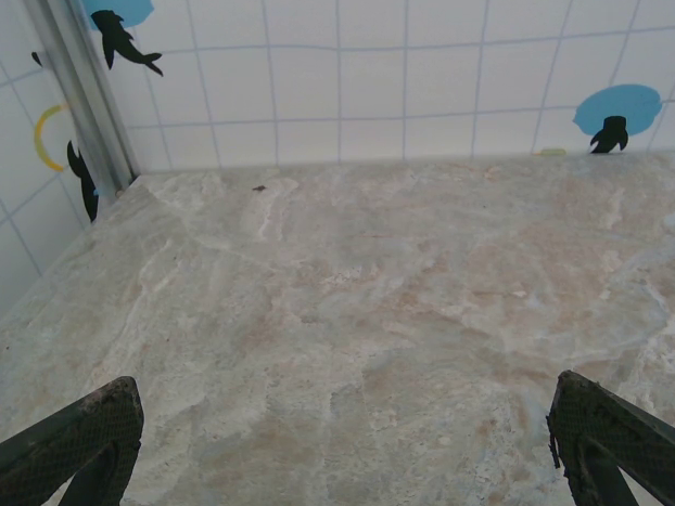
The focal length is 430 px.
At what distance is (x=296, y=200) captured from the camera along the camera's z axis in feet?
1.326

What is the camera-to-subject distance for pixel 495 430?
0.679 ft

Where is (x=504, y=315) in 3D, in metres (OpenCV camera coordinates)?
(0.105, 0.040, 0.268)

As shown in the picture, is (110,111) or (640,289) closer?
(640,289)

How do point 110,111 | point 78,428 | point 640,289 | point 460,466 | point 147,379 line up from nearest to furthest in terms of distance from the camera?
point 78,428 < point 460,466 < point 147,379 < point 640,289 < point 110,111

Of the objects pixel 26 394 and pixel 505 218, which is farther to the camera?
pixel 505 218

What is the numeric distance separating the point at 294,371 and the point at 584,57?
42.9cm

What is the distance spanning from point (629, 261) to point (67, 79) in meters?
0.529

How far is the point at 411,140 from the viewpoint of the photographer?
0.489 meters

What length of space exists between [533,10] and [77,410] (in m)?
0.485

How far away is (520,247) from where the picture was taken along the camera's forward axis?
1.059 feet

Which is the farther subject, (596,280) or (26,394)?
(596,280)

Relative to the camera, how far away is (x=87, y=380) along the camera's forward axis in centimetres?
24.8

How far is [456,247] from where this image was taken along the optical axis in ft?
1.078

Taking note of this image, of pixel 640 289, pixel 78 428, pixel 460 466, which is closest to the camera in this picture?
pixel 78 428

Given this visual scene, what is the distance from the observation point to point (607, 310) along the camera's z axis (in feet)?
0.870

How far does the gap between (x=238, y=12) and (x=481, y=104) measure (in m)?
0.270

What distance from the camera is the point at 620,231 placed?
0.331 meters

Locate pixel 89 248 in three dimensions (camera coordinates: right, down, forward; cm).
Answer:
(-21.2, -0.4, 36.1)

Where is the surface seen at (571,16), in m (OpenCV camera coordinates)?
(0.229, -0.231, 0.409)

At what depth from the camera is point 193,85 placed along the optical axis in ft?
1.507

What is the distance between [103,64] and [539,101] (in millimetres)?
470

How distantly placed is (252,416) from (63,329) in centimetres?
15.6
